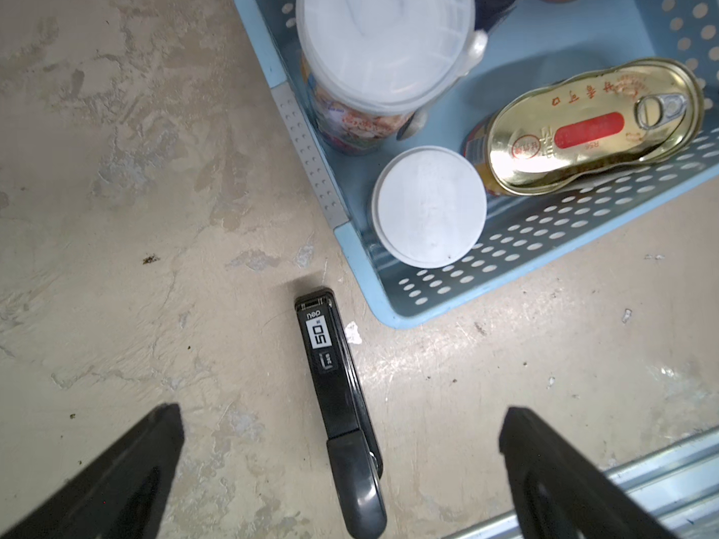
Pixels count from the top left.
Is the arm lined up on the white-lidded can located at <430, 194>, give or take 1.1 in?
no
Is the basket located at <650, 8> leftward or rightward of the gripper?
right
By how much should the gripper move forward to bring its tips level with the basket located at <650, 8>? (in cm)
23.9 cm
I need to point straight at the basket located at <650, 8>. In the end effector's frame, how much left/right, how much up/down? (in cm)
23.1 cm right, 11.3 cm up
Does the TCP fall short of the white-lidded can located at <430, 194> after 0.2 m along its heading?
no
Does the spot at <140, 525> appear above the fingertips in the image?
no
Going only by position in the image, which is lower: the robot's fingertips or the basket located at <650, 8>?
the robot's fingertips
